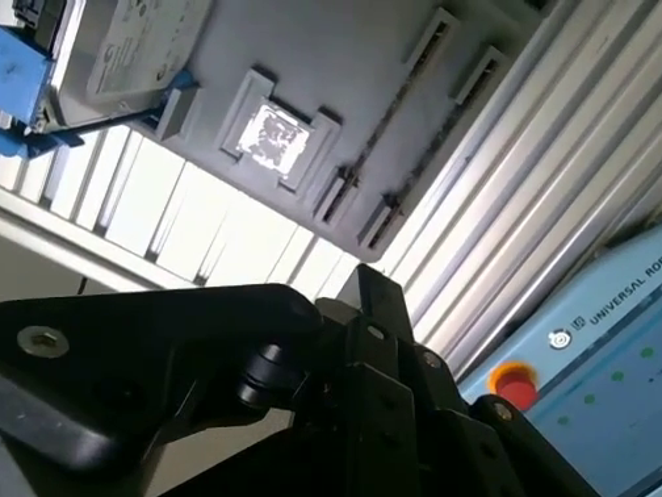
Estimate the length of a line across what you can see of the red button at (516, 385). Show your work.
Real size ≈ 3.0 cm
Edge pixels: (502, 375), (536, 399)
Apparent size = sqrt((536 - 502)^2 + (399 - 375)^2) = 42 px
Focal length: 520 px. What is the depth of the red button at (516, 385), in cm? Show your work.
Distance from the camera = focal length * real size / apparent size = 520 * 3.0 / 42 = 37.1 cm
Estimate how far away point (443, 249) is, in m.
0.382
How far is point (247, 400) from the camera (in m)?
0.105
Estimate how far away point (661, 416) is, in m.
0.420
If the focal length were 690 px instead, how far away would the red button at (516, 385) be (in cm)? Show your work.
Distance from the camera = focal length * real size / apparent size = 690 * 3.0 / 42 = 49.3 cm
